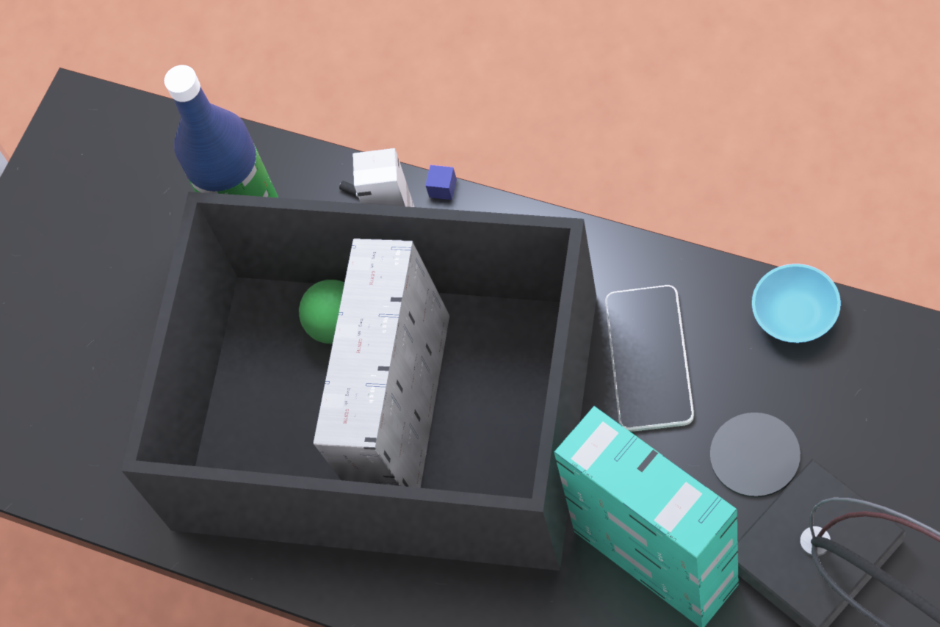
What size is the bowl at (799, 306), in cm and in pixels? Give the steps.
Actual size: about 8.5 cm
Opposite edges: (766, 273), (825, 332)
Apparent size = sqrt((825 - 766)^2 + (332 - 273)^2) = 83 px
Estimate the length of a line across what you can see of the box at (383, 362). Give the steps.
Actual size: about 23.5 cm
Opposite edges: (364, 481), (404, 241)
Apparent size = sqrt((404 - 364)^2 + (481 - 241)^2) = 243 px
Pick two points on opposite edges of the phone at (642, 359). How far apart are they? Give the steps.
Actual size: about 7.5 cm
Opposite edges: (612, 363), (685, 354)
Apparent size = sqrt((685 - 612)^2 + (363 - 354)^2) = 74 px
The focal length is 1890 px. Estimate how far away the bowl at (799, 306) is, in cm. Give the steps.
Distance from the camera = focal length * actual size / apparent size = 1890 * 8.5 / 83 = 193.6 cm
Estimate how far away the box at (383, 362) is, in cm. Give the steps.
Distance from the camera = focal length * actual size / apparent size = 1890 * 23.5 / 243 = 182.8 cm
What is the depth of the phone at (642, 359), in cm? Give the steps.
Distance from the camera = focal length * actual size / apparent size = 1890 * 7.5 / 74 = 191.6 cm
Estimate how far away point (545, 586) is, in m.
1.85
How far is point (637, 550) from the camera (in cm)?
174.2
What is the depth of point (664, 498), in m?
1.64
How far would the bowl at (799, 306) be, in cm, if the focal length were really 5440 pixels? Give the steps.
Distance from the camera = focal length * actual size / apparent size = 5440 * 8.5 / 83 = 557.1 cm
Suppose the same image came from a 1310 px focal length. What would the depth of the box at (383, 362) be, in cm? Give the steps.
Distance from the camera = focal length * actual size / apparent size = 1310 * 23.5 / 243 = 126.7 cm
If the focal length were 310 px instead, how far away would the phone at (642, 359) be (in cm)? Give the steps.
Distance from the camera = focal length * actual size / apparent size = 310 * 7.5 / 74 = 31.4 cm
